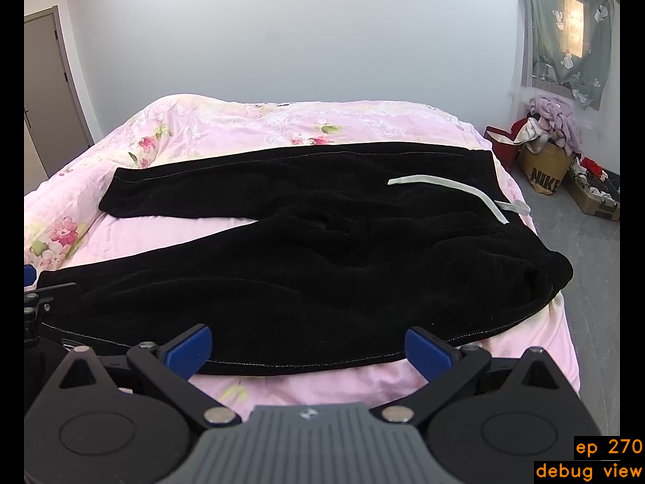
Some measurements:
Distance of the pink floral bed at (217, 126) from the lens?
93.1 cm
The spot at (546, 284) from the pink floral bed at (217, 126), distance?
100.4 cm
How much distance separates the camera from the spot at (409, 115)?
83.7 cm
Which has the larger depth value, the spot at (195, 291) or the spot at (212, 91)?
the spot at (212, 91)
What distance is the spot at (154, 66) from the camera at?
182.8 cm
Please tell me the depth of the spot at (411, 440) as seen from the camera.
4.6 cm
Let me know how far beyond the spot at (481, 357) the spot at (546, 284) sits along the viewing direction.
22.9 cm
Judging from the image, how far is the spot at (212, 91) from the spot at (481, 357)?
235.7 cm
